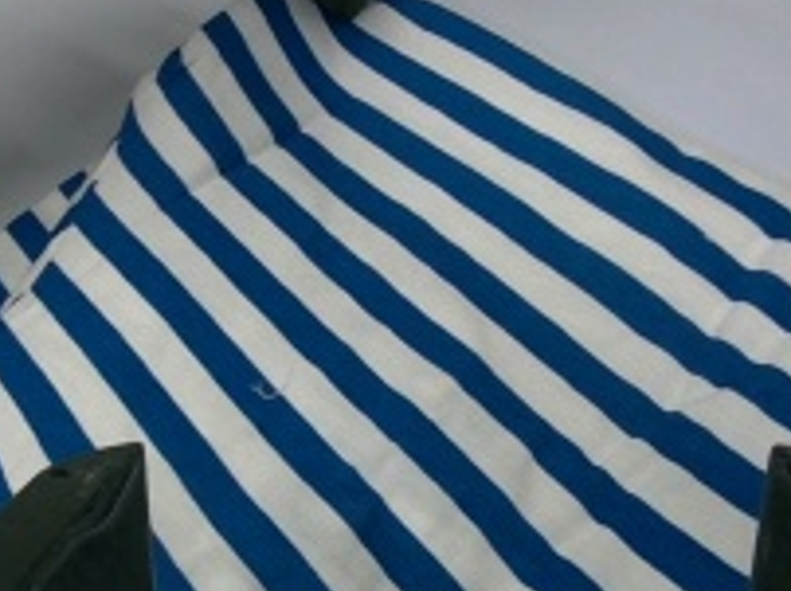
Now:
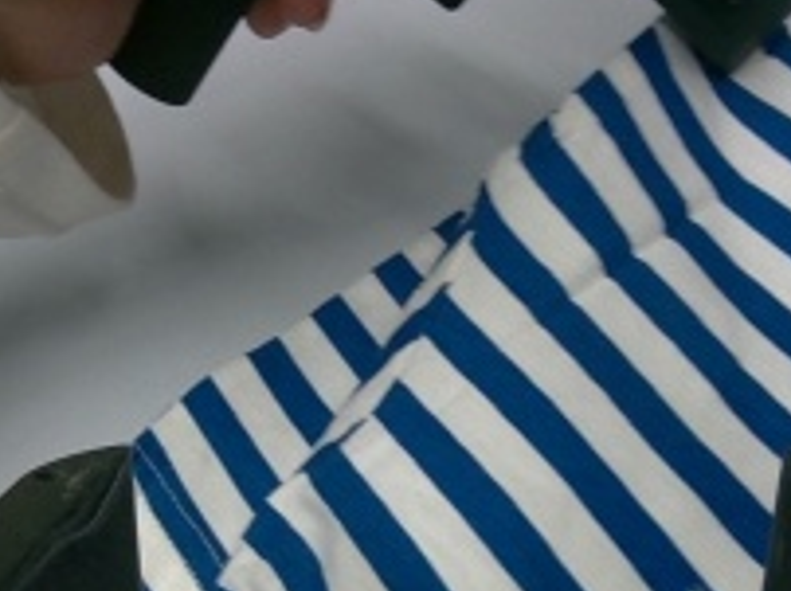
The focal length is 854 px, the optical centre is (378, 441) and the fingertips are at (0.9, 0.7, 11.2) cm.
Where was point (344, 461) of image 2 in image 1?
[3, 326]
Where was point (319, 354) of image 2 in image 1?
[7, 256]
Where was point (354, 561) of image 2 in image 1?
[2, 399]
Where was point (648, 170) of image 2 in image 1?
[261, 92]
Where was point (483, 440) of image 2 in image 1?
[106, 294]
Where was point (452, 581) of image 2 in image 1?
[69, 397]
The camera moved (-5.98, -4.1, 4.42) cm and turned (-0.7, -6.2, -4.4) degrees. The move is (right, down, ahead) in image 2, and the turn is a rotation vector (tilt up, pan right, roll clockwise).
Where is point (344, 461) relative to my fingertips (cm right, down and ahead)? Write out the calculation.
Same point in image 1: (3, 326)
Lens distortion: small
With the camera's turn undone = (3, 326) rotated by (0.7, 6.2, 4.4) degrees = (118, 296)
Parallax in x = 118 − 344 = -226 px
Pixels from centre = 118 − 378 = -260 px
Depth = (focal length × move right − pixels from centre × move ahead) ÷ parallax = (854 × (-5.98) − (-260) × 4.42) ÷ (-226) = (-5106.92 − (-1149.2)) ÷ (-226) = -3957.72 ÷ (-226) = 17.5 cm
Right of the camera = (x − centre x) × depth ÷ focal length = (344 − 378) × 17.5 ÷ 854 = -0.7 cm
Down from the camera = (y − centre y) × depth ÷ focal length = (461 − 441) × 17.5 ÷ 854 = 0.4 cm
From the fingertips = (right, down, depth) − fingertips = (-0.7, 0.4, 17.5) − (0.9, 0.7, 11.2) = (-1.6, -0.3, 6.3) cm
Between the fingers? no
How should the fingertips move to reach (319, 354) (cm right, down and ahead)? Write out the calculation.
Same point in image 1: (7, 256)
Lens distortion: small
With the camera's turn undone = (7, 256) rotated by (0.7, 6.2, 4.4) degrees = (126, 229)
Parallax in x = 126 − 319 = -193 px
Pixels from centre = 126 − 378 = -252 px
Depth = (focal length × move right − pixels from centre × move ahead) ÷ parallax = (854 × (-5.98) − (-252) × 4.42) ÷ (-193) = (-5106.92 − (-1113.84)) ÷ (-193) = -3993.08 ÷ (-193) = 20.7 cm
Right of the camera = (x − centre x) × depth ÷ focal length = (319 − 378) × 20.7 ÷ 854 = -1.4 cm
Down from the camera = (y − centre y) × depth ÷ focal length = (354 − 441) × 20.7 ÷ 854 = -2.1 cm
From the fingertips = (right, down, depth) − fingertips = (-1.4, -2.1, 20.7) − (0.9, 0.7, 11.2) = (-2.3, -2.8, 9.5) cm
Between the fingers? no
